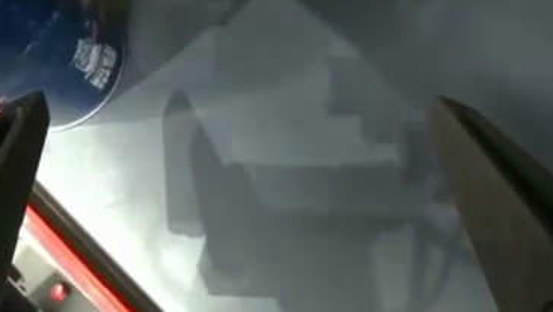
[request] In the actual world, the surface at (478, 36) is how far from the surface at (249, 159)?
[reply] About 11.6 cm.
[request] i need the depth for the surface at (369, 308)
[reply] 21.0 cm.
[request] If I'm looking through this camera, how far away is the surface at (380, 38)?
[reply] 22.3 cm from the camera.
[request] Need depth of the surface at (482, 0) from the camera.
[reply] Maybe 23.1 cm.
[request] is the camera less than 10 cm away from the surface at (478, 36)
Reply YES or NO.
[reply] NO.
